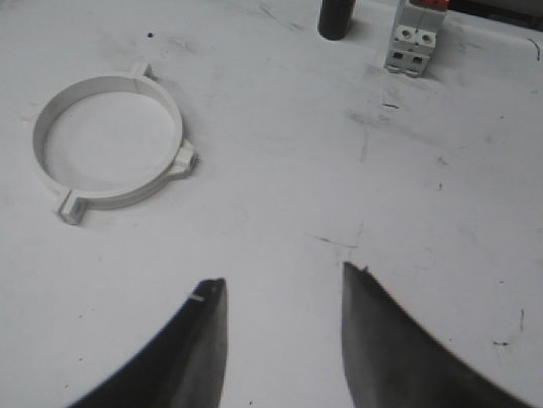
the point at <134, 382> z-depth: 8 centimetres
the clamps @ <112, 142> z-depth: 42 centimetres
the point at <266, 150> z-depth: 42 centimetres
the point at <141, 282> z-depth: 37 centimetres
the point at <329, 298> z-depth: 37 centimetres
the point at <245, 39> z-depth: 47 centimetres
